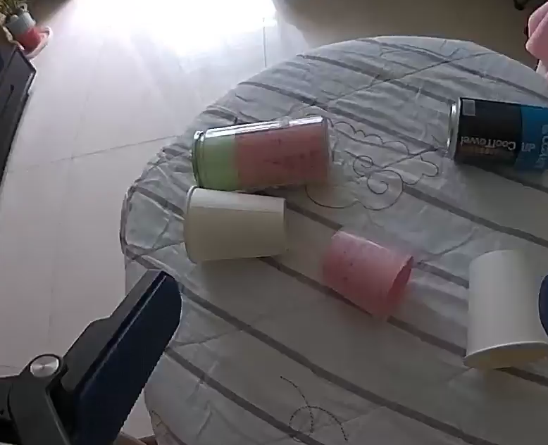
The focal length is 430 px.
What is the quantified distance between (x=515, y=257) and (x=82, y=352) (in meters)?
0.33

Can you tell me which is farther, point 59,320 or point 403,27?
point 403,27

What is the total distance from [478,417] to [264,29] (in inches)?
64.78

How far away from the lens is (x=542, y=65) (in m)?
0.88

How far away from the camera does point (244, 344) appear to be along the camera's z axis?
386mm

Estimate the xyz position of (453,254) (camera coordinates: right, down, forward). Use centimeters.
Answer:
(16.5, 3.4, 38.0)

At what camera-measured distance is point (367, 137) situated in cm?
45.6

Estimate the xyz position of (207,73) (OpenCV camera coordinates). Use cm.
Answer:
(-26.9, -55.7, 158.2)

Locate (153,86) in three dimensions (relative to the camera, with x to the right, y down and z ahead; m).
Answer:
(-0.489, -0.514, 1.610)

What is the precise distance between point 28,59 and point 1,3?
41.5 cm

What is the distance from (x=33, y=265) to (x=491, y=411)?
1469 mm

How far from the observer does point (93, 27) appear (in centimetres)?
191.8

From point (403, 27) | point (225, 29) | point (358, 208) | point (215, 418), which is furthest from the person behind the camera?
point (225, 29)

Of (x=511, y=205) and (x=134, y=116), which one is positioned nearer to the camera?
(x=511, y=205)

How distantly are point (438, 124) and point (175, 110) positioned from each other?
1.25 m

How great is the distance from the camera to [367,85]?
48.5 centimetres

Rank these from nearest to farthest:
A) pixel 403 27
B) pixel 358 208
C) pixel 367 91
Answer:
1. pixel 358 208
2. pixel 367 91
3. pixel 403 27

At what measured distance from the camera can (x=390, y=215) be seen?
1.350 ft

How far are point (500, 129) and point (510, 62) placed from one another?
0.547 feet

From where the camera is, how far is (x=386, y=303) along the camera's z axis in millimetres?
330

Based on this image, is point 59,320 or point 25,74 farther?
point 25,74

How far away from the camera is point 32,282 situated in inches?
52.40

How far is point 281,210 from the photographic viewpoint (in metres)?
0.38
